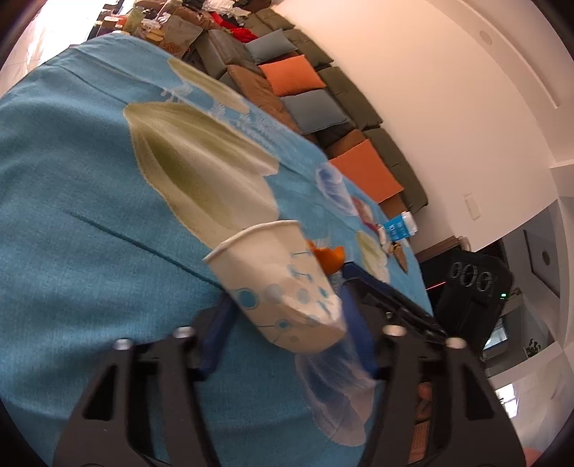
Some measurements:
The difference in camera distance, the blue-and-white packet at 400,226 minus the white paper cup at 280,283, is 13.7 inches.
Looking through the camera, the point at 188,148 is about 5.6 inches away.
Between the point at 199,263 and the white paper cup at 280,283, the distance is 2.1 inches.
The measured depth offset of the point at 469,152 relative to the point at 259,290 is 45.0 inches.
